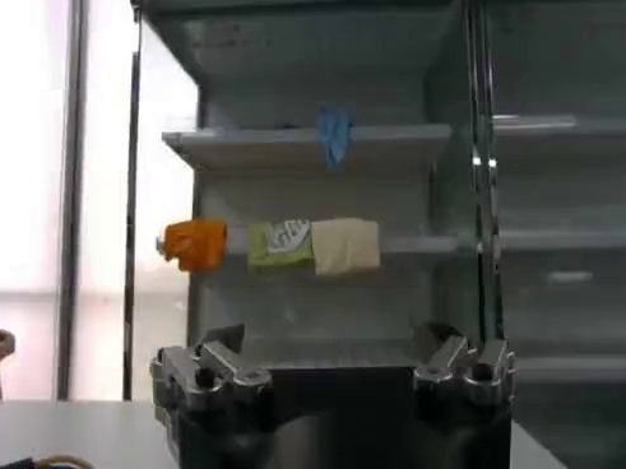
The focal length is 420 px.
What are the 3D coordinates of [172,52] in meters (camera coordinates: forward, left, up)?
(1.485, 0.488, 0.631)

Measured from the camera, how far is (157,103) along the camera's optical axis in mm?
1344

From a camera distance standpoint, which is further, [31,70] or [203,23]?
[31,70]

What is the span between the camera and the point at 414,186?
62.86 inches

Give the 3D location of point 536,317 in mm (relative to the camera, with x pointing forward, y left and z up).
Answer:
(1430, -769, -288)

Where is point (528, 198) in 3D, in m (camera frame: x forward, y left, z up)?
(1.487, -0.767, 0.128)

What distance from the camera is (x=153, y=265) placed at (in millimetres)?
1290

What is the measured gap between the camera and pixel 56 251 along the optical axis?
6.483ft

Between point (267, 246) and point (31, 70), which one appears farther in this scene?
point (31, 70)

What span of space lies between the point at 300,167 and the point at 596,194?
106.8 cm

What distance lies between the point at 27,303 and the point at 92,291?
0.339m

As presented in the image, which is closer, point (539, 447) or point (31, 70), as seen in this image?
point (539, 447)

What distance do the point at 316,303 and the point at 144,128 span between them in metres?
0.831

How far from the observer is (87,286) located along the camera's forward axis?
1.931 metres

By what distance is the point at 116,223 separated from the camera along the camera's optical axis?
194.5 centimetres

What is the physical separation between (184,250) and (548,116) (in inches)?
43.64

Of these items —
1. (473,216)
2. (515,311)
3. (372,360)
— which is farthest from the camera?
(515,311)

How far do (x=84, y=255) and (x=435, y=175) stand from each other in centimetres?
158.0

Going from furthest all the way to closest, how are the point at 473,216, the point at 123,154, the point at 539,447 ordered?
the point at 123,154
the point at 473,216
the point at 539,447

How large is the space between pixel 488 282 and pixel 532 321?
49.3 centimetres

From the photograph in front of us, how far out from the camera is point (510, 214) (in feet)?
4.845

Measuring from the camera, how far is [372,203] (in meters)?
1.608

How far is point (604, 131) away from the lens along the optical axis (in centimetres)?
119.0
